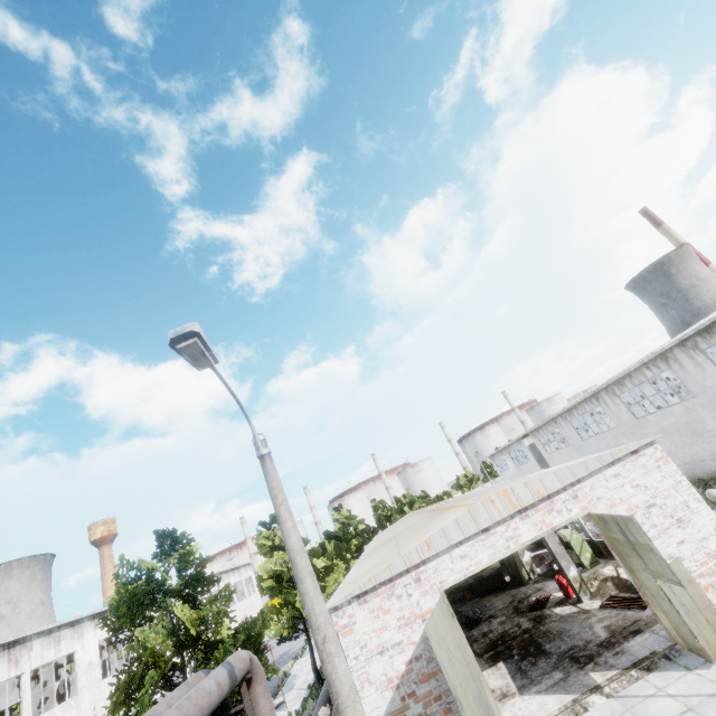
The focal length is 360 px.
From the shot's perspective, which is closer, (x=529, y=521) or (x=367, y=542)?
(x=529, y=521)

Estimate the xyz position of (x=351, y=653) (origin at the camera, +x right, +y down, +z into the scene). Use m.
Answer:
(-0.19, 9.03, 10.92)

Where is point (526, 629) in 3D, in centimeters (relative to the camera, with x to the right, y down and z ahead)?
(736, 1186, 1565)

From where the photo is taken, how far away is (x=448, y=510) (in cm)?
1641

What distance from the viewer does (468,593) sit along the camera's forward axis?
23000 mm

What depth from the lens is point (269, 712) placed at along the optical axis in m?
9.02

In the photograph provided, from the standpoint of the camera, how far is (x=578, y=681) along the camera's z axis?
35.8 ft

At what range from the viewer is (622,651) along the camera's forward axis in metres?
11.3

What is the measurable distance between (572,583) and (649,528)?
5.96m

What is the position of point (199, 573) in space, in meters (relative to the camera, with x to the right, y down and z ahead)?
(-4.92, 6.70, 11.13)

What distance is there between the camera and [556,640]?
13664 mm

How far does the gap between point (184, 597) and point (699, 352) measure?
27.0 meters

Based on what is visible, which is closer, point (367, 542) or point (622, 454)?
point (622, 454)

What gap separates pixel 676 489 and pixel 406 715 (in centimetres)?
1112

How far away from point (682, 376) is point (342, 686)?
2571 centimetres

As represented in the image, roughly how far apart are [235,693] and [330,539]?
32.0 m

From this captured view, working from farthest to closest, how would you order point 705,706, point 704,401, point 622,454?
1. point 704,401
2. point 622,454
3. point 705,706

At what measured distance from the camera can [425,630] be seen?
29.2ft

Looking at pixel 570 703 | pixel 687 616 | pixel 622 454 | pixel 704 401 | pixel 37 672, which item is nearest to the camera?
pixel 687 616

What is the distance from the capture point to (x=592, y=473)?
12.4 meters

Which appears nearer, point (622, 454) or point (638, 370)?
point (622, 454)

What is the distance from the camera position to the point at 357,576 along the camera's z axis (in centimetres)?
1443

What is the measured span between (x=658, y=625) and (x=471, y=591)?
1491 cm
